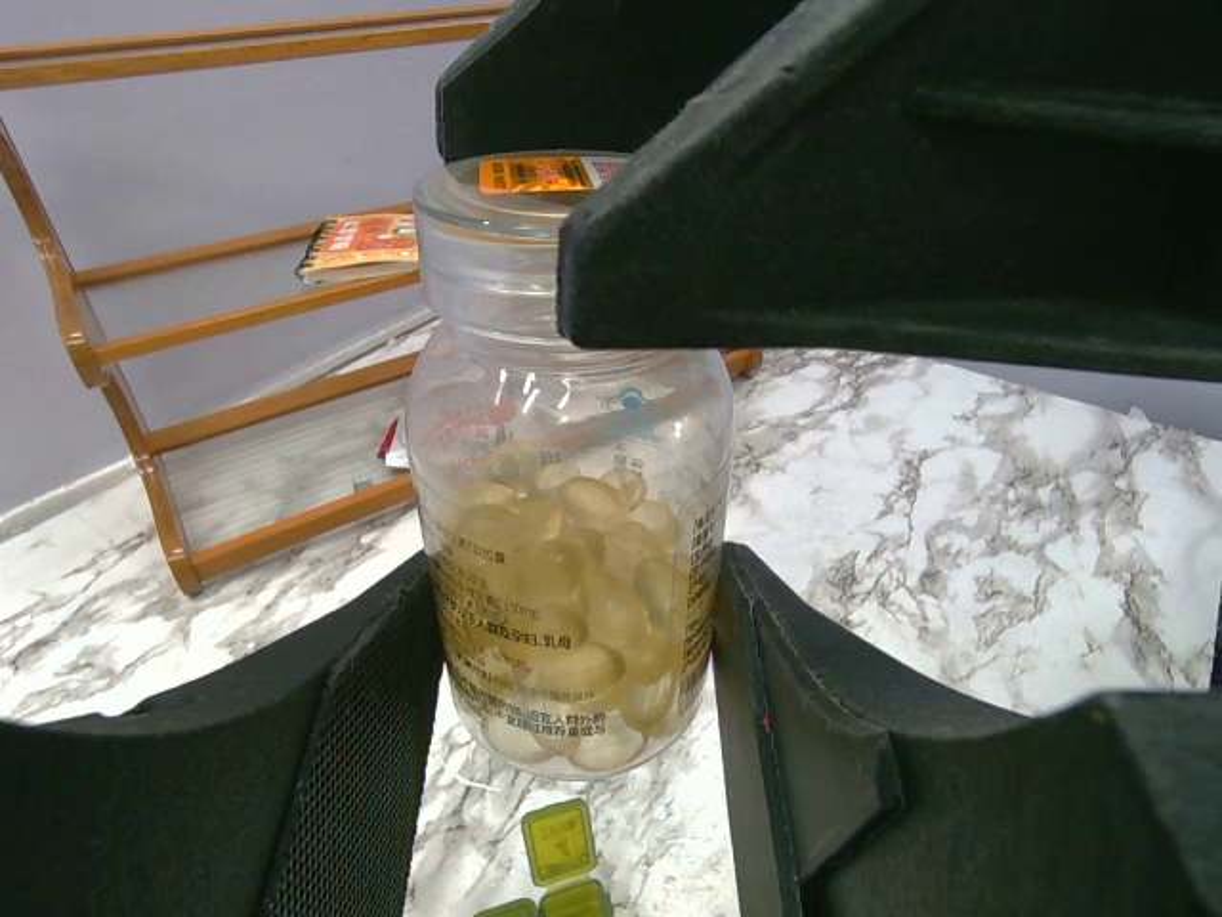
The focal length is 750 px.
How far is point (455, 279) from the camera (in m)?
0.086
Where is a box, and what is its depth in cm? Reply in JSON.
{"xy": [558, 841], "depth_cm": 31.2}
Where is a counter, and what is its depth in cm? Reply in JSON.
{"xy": [993, 574], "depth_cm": 49.2}
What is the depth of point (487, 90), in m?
0.113
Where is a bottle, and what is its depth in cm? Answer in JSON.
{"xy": [516, 363], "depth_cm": 9.2}
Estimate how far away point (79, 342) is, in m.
0.405
